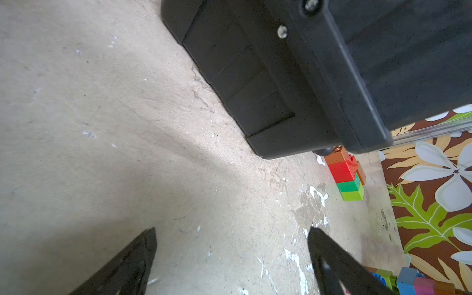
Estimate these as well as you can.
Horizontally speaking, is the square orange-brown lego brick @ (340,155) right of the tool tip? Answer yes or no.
yes
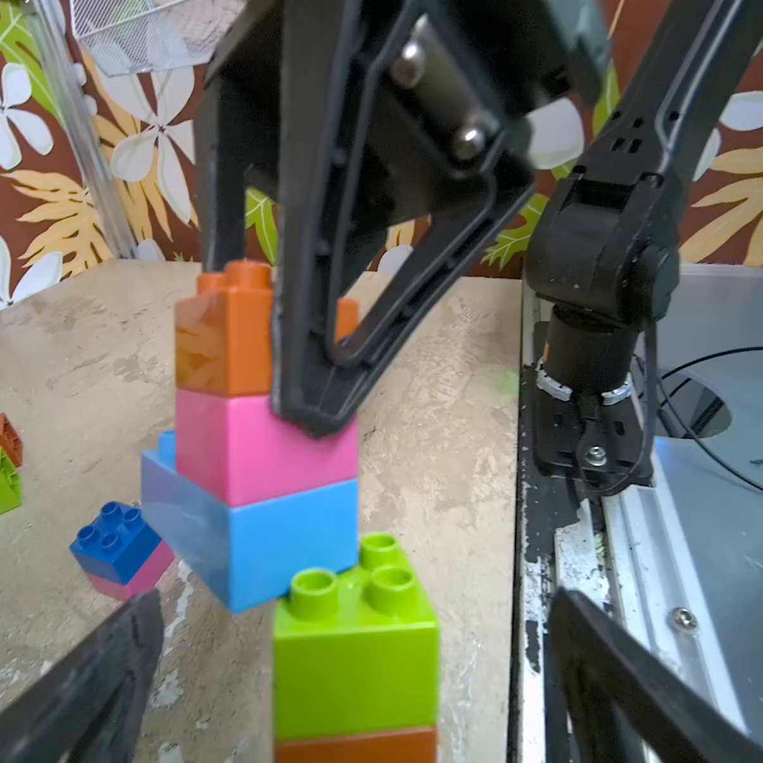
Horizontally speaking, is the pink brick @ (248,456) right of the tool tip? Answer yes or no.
no
